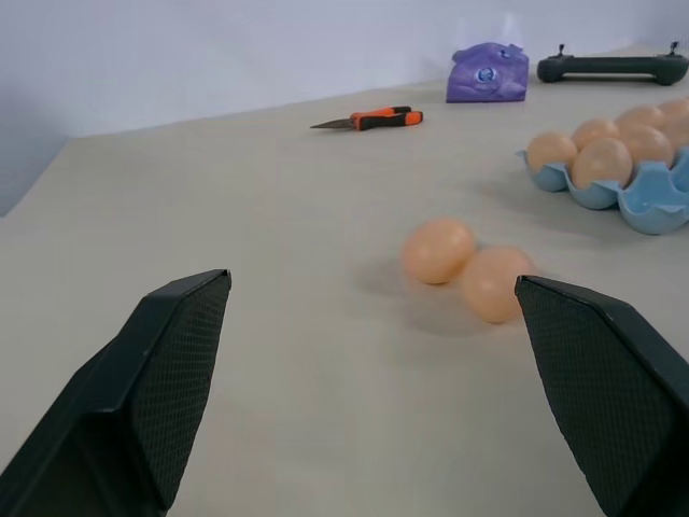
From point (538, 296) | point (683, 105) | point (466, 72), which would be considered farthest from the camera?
point (466, 72)

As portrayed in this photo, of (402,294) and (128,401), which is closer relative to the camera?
(128,401)

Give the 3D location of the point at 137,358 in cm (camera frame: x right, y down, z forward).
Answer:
(-3.0, 1.5, 6.3)

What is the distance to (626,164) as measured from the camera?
295mm

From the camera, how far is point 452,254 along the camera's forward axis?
244mm

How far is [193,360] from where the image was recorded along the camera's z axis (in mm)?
79

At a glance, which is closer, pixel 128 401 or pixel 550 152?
pixel 128 401

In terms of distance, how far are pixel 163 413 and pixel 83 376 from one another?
0.013 meters

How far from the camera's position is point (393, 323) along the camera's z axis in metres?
0.230

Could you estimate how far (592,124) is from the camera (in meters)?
0.347

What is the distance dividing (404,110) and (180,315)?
0.585 m

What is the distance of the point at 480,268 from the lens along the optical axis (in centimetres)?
21.6

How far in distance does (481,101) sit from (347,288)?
0.522m

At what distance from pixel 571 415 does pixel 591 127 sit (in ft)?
1.122

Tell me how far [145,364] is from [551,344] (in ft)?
0.251

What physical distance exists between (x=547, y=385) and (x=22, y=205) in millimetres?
556

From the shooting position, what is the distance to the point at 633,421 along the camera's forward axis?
0.206ft

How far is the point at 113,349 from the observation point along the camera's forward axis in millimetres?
65

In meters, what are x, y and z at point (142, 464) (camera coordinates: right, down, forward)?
(-0.029, 0.030, 0.061)

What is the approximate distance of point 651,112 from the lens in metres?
0.356

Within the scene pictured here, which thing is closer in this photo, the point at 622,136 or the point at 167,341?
the point at 167,341

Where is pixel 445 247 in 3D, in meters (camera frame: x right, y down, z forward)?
(0.059, -0.007, 0.244)

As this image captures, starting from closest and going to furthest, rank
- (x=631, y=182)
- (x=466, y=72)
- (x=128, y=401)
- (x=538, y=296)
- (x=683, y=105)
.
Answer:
(x=128, y=401)
(x=538, y=296)
(x=631, y=182)
(x=683, y=105)
(x=466, y=72)
